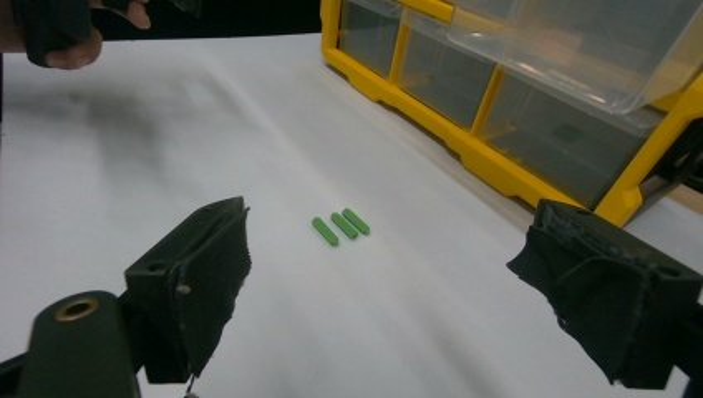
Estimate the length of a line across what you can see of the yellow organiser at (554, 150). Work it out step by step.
Real span: about 39.1 cm
Edges: (324, 54), (693, 162)
Apparent span = sqrt((693 - 324)^2 + (162 - 54)^2) = 384 px
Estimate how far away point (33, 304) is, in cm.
18.5
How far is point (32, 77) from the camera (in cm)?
36.5
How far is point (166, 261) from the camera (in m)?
0.067
